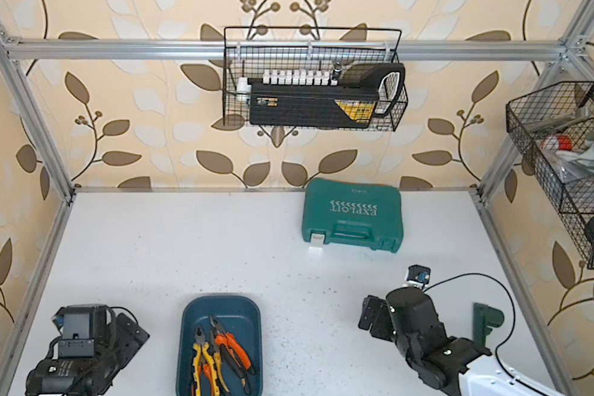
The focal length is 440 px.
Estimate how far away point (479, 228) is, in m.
1.156
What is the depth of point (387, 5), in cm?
88.3
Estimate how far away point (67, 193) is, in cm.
125.6
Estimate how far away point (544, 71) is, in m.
0.986
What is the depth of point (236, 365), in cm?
87.6
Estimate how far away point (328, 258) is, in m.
1.094
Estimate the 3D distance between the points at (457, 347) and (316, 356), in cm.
34.4
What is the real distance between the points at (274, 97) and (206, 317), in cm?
48.4
